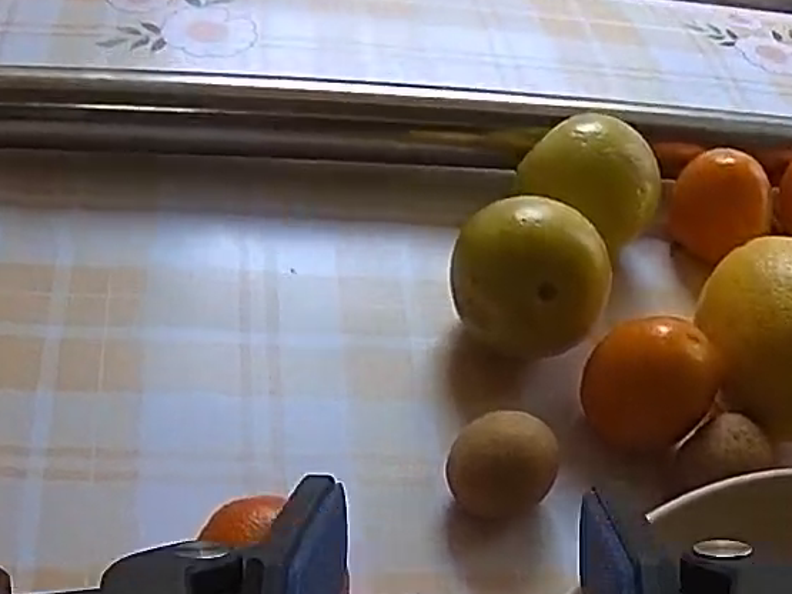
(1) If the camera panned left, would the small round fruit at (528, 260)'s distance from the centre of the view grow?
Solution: yes
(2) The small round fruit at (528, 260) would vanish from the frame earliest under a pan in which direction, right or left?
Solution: left
